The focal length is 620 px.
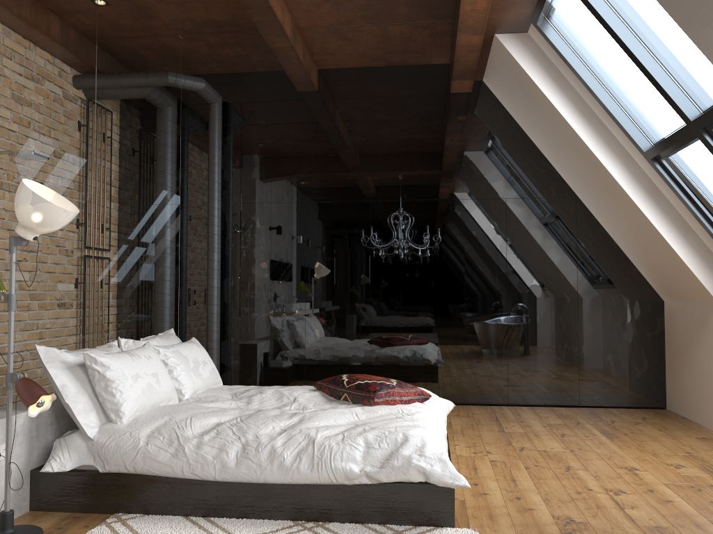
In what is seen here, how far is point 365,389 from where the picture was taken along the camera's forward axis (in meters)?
3.79

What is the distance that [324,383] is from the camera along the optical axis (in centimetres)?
415

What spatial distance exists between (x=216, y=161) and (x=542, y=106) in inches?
122

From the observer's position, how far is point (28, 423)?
10.0 ft

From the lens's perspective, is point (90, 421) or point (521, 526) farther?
point (90, 421)

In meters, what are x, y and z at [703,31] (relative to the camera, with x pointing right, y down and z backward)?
(1.57, -1.07, -2.80)

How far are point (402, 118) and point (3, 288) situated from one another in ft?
14.1

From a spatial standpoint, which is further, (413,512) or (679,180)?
(679,180)

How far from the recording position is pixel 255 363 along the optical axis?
6236mm

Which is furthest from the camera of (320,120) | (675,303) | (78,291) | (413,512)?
(320,120)

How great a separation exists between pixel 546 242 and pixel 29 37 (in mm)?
4559

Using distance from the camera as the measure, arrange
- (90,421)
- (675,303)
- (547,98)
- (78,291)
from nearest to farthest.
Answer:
(90,421) → (78,291) → (547,98) → (675,303)

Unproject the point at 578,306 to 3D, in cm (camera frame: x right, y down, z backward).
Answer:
(212, 38, -590)

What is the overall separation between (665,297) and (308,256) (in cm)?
340

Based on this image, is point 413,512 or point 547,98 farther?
point 547,98

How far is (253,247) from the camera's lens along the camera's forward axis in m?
6.29

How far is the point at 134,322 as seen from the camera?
15.1 ft

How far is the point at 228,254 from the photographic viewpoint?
632cm

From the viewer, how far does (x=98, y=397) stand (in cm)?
320

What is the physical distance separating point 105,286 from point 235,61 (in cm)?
292

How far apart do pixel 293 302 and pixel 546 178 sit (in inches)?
109

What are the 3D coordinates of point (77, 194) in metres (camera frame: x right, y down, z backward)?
(-1.74, -0.46, -3.86)

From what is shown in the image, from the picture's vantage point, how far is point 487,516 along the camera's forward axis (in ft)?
9.77
